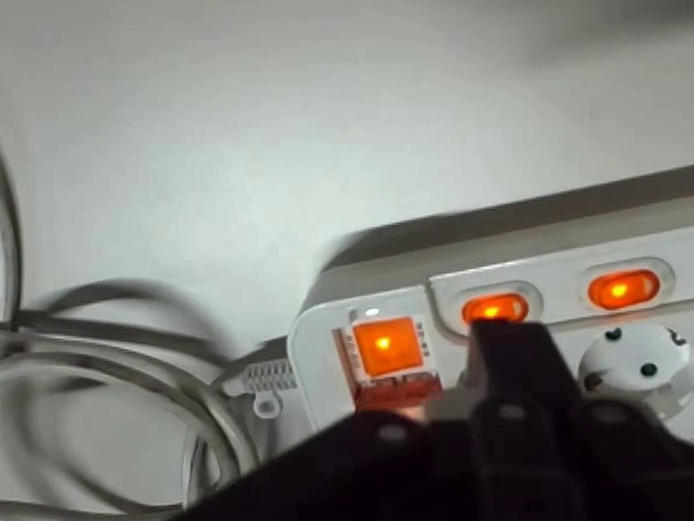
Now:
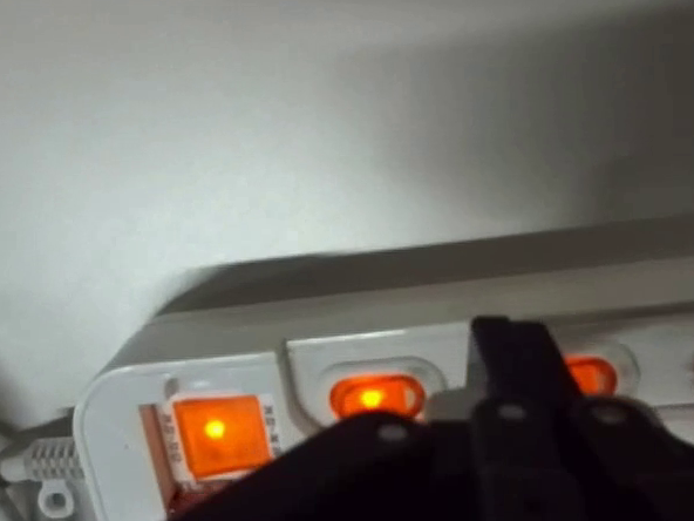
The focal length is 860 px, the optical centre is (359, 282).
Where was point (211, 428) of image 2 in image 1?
[380, 342]
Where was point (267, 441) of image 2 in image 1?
[419, 348]
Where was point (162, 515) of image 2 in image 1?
[350, 408]
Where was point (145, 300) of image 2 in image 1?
[316, 259]
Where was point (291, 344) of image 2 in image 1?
[432, 279]
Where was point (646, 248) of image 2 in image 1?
[677, 189]
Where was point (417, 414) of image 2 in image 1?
[523, 319]
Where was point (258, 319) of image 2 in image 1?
[400, 266]
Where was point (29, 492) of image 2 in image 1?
[247, 401]
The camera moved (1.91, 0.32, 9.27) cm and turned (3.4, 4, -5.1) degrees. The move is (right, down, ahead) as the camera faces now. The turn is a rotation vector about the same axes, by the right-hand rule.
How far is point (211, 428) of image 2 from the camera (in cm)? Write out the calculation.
Same point in image 1: (380, 342)
Lens distortion: small
With the camera's turn undone = (380, 342) rotated by (-3.4, -4, 5.1) degrees = (312, 393)
Shift in x = 312 - 211 = 101 px
Pixels from centre = 312 - 359 = -47 px
Depth = (focal length * move right - pixels from centre * move ahead) / shift = (860 * 1.91 - (-47) * 9.27) / 101 = (1642.6 - (-435.69)) / 101 = 2078.29 / 101 = 20.6 cm
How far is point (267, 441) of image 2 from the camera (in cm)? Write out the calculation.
Same point in image 1: (419, 348)
Lens distortion: small
With the camera's turn undone = (419, 348) rotated by (-3.4, -4, 5.1) degrees = (351, 402)
Shift in x = 351 - 267 = 84 px
Pixels from centre = 351 - 359 = -8 px
Depth = (focal length * move right - pixels from centre * move ahead) / shift = (860 * 1.91 - (-8) * 9.27) / 84 = (1642.6 - (-74.16)) / 84 = 1716.76 / 84 = 20.4 cm
